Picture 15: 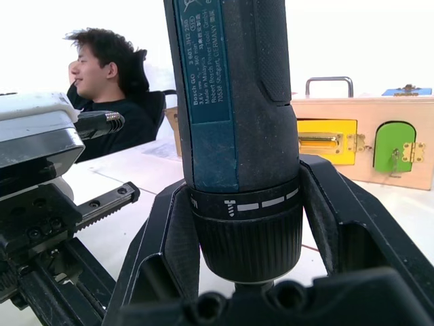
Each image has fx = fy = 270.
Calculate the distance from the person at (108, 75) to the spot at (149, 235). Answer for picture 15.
Around 38.5in.

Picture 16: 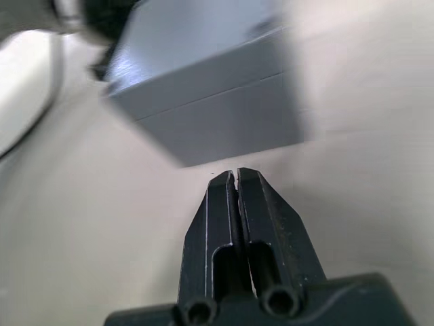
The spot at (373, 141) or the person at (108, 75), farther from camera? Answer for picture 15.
The person at (108, 75).

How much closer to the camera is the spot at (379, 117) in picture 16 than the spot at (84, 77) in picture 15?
32.0in.

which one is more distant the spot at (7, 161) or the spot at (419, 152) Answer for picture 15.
The spot at (419, 152).

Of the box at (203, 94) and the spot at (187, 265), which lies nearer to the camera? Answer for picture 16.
The spot at (187, 265).

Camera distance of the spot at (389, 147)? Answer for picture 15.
Around 13.0in.

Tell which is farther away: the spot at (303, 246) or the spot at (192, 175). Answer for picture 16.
The spot at (192, 175).

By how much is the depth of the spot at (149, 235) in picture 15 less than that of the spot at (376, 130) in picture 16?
1.3in.

